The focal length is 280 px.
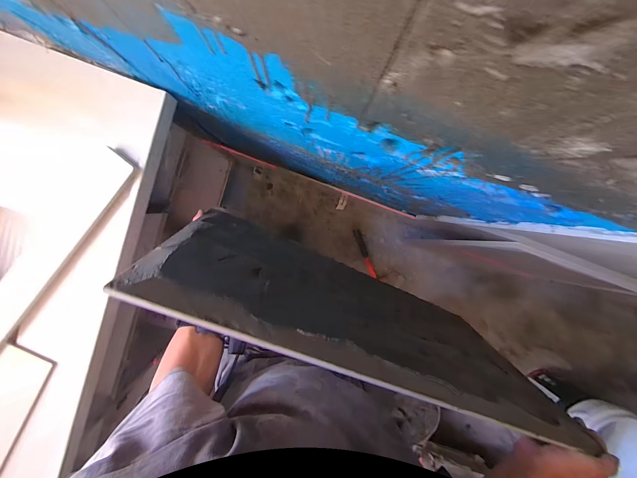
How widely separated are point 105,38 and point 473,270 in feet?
5.06

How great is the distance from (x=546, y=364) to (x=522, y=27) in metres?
1.72

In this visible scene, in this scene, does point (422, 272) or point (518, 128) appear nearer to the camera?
point (518, 128)

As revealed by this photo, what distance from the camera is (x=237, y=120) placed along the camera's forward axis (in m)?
0.55

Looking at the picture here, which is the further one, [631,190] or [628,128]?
[631,190]

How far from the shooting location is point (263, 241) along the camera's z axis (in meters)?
0.56

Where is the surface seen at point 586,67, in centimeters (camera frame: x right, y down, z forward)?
(13.4, -8.6, 13.9)

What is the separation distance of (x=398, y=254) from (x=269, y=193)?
0.75 meters

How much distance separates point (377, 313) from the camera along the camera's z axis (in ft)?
1.61

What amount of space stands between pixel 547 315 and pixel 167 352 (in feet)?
5.93

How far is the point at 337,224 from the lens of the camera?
1426mm

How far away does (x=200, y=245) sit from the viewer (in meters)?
0.39

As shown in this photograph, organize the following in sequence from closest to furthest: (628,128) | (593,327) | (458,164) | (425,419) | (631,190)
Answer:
1. (628,128)
2. (631,190)
3. (458,164)
4. (425,419)
5. (593,327)

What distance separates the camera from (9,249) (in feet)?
2.36

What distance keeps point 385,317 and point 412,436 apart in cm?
115.8

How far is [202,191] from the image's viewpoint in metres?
1.15

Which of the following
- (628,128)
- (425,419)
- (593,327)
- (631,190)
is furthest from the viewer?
(593,327)

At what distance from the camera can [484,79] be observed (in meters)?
0.17

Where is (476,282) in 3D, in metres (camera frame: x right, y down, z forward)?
(0.803, 0.220, 1.403)

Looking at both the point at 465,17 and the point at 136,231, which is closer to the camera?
the point at 465,17

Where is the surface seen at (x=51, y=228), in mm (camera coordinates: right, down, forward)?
(-775, -31, 801)

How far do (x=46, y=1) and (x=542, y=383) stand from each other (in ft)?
6.00

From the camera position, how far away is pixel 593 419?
1020 millimetres
